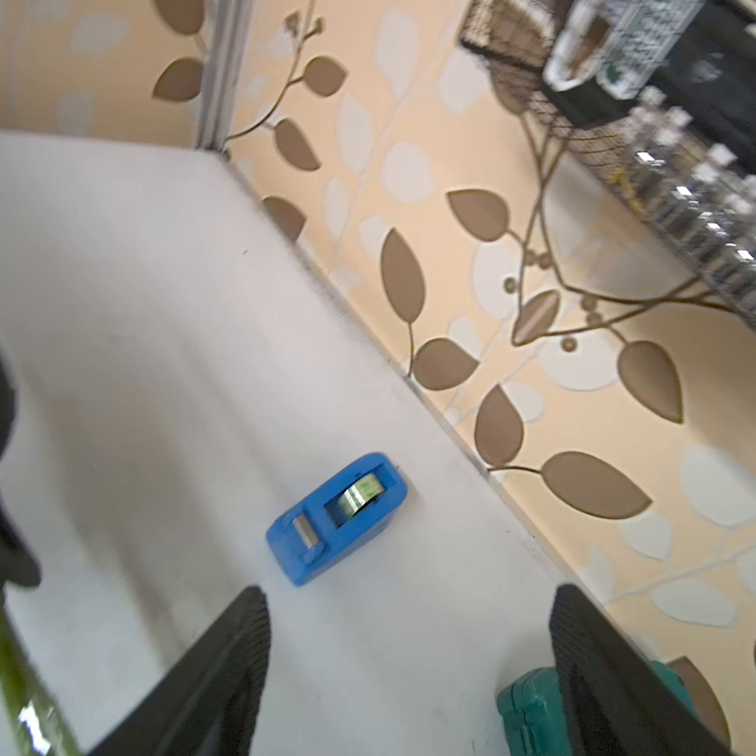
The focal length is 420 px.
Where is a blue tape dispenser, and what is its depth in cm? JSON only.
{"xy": [349, 508], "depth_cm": 35.6}
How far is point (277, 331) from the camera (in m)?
0.522
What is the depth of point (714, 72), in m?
0.227
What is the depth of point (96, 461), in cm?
33.5
